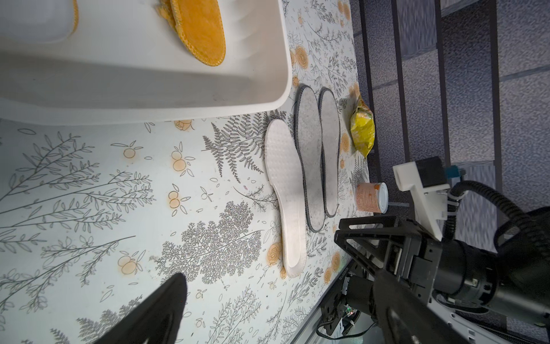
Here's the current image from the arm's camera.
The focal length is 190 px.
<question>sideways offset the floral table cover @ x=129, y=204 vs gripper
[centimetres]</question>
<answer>left by 13.1</answer>
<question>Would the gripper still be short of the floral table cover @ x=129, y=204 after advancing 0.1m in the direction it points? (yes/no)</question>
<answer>no</answer>
